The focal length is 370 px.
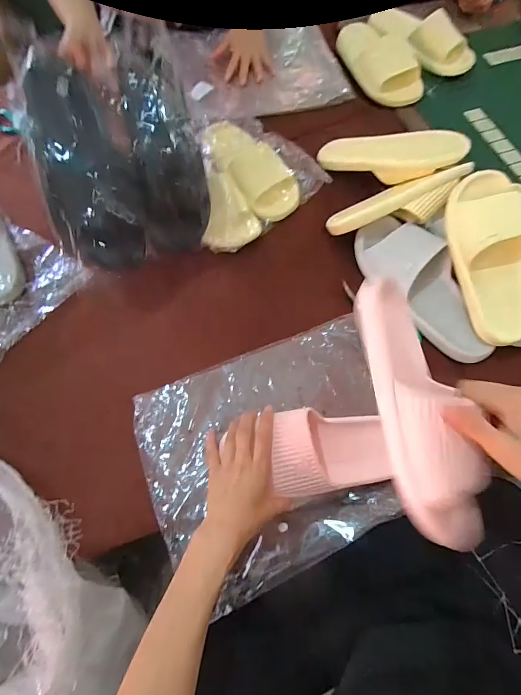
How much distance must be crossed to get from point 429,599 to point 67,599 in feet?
1.455

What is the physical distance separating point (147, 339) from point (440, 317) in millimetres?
474

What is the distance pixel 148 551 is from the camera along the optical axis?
1.721 feet

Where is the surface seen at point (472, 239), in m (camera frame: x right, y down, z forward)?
(0.301, -0.154, 0.522)

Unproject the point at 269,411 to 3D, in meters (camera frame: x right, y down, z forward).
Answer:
(0.011, 0.084, 0.484)

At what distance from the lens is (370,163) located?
0.671 meters

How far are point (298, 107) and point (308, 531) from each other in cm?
81.2

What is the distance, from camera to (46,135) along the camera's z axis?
465 mm

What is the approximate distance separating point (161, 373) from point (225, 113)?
55.6cm

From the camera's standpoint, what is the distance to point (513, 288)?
0.522 meters

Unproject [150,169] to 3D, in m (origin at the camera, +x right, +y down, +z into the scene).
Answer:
(-0.149, -0.241, 0.499)

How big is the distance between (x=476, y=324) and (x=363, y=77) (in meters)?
0.598

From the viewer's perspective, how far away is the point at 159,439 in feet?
1.679

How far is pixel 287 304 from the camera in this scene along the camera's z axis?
0.631 meters

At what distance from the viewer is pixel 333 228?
2.072 feet

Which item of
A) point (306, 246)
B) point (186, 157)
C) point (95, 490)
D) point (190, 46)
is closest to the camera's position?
point (186, 157)

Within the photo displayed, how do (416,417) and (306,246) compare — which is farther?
(306,246)

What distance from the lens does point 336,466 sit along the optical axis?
0.494 meters

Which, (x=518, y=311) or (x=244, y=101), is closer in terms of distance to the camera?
(x=518, y=311)

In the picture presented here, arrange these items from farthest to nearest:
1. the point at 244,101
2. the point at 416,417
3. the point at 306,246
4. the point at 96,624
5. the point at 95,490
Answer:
1. the point at 244,101
2. the point at 306,246
3. the point at 95,490
4. the point at 96,624
5. the point at 416,417

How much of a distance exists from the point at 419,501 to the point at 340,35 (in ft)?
3.285

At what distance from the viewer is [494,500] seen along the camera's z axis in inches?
21.44

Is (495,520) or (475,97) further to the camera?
(475,97)
